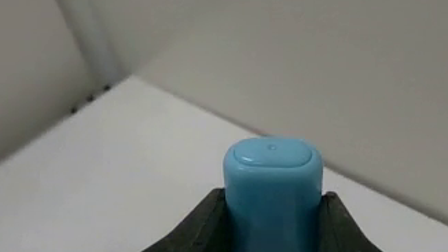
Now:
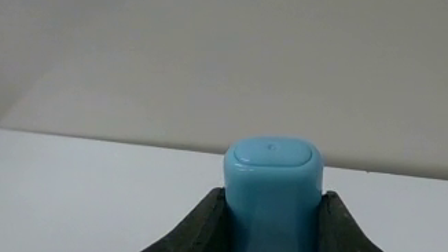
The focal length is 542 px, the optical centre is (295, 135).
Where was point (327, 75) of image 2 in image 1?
[418, 138]
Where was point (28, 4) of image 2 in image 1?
[205, 3]
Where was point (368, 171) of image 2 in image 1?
[422, 214]
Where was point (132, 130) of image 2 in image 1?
[245, 115]
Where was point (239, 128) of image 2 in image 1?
[333, 147]
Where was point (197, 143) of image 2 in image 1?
hidden
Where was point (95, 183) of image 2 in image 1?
[204, 148]
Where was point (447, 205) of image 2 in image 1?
out of view
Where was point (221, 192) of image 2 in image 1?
on the gripper
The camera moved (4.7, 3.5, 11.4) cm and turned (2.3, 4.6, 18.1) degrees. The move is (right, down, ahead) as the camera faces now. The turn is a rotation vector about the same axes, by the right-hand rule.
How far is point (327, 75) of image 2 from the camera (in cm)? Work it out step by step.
In image 1: (418, 138)
Lens distortion: small
Without the rotation = (418, 138) rotated by (-2.3, -4.6, -18.1) degrees = (372, 128)
Parallax in y = 128 − 75 = 53 px
Pixels from centre = 128 − 135 = -7 px
Depth = (focal length × move down − pixels from centre × move ahead) / parallax = (542 × 3.5 − (-7) × 11.4) / 53 = (1897 − (-79.8)) / 53 = 1976.8 / 53 = 37.3 cm
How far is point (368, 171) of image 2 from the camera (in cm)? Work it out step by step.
In image 1: (422, 214)
Lens distortion: small
Without the rotation = (422, 214) rotated by (-2.3, -4.6, -18.1) degrees = (399, 198)
Parallax in x = 399 − 368 = 31 px
Pixels from centre = 399 − 295 = 104 px
Depth = (focal length × move right − pixels from centre × move ahead) / parallax = (542 × 4.7 − 104 × 11.4) / 31 = (2547.4 − 1185.6) / 31 = 1361.8 / 31 = 43.9 cm
